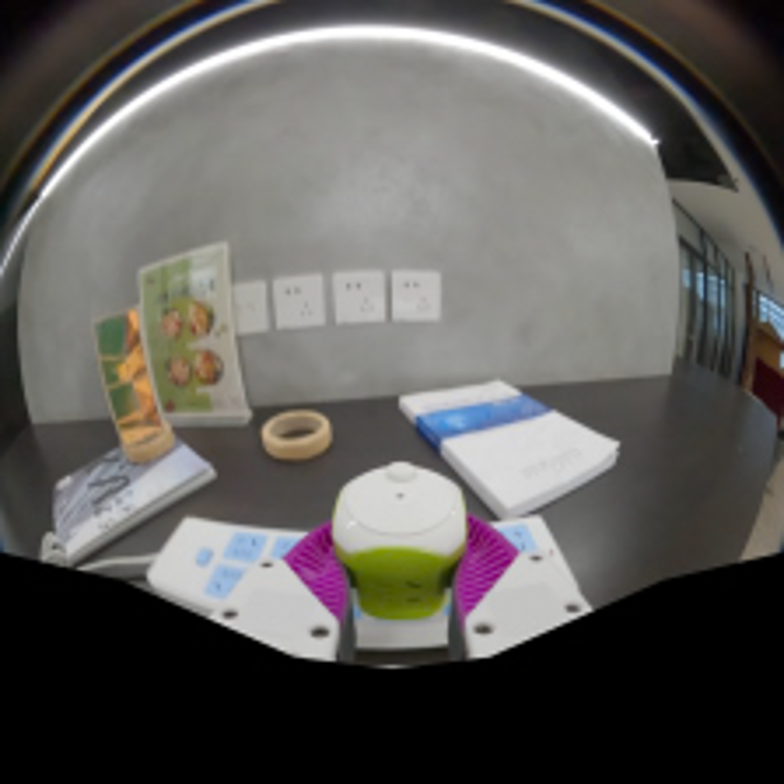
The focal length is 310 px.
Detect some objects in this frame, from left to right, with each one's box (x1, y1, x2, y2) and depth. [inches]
beige tape roll: [122, 424, 175, 466]; 14.2 in
green picture book: [140, 245, 252, 427]; 17.7 in
white power strip: [147, 518, 578, 651]; 6.7 in
white wall socket: [231, 280, 270, 336]; 19.0 in
beige tape roll: [262, 410, 332, 462]; 17.5 in
white wall socket: [273, 276, 326, 329]; 19.4 in
white wall socket: [332, 270, 385, 326]; 20.0 in
white wall socket: [392, 270, 441, 322]; 20.4 in
white paperback book: [399, 382, 620, 518]; 13.6 in

